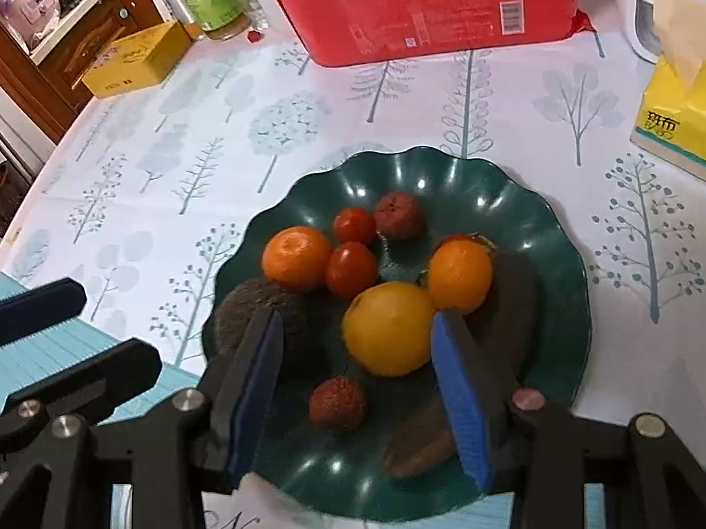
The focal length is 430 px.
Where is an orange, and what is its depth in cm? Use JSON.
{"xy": [294, 257], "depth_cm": 26.6}
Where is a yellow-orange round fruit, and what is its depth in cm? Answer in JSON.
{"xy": [387, 323], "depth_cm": 20.8}
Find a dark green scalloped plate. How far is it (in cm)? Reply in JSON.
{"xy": [329, 471], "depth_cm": 20.7}
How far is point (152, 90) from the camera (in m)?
0.549
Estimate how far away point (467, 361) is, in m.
0.092
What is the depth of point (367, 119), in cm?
37.3
